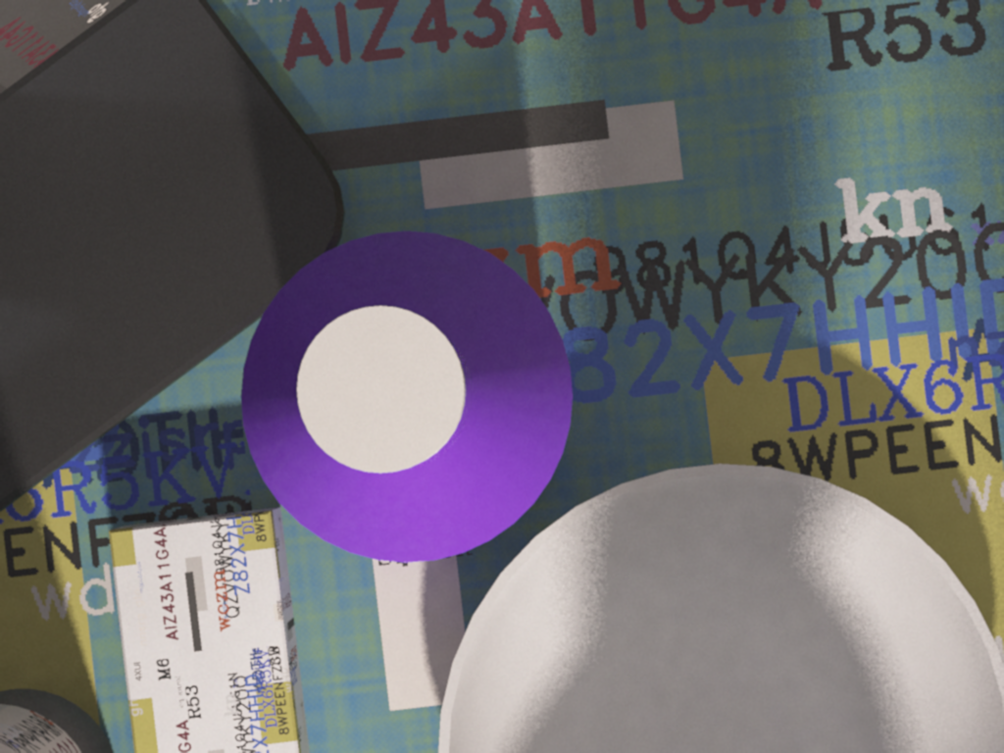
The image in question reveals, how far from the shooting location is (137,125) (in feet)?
2.335

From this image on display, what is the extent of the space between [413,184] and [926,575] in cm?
19.6

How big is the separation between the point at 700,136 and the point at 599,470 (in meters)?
0.108

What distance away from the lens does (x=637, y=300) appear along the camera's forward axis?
721 millimetres

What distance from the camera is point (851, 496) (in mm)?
676

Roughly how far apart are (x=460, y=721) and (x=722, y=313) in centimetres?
14.9

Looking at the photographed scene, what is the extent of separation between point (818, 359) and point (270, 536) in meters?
0.177

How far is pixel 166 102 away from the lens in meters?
0.712

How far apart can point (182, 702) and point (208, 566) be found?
41mm

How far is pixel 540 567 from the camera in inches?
27.12

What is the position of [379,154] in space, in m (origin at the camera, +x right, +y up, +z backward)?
(-0.038, 0.069, -0.722)

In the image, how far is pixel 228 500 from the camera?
720 millimetres

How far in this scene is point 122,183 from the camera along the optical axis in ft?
2.334

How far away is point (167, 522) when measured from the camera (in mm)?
702

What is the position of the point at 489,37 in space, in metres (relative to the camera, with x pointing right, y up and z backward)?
(-0.004, 0.105, -0.722)

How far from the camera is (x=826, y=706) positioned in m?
0.714

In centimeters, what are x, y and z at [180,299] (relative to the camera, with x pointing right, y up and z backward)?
(-9.8, 2.3, -71.1)

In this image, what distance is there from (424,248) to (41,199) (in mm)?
225
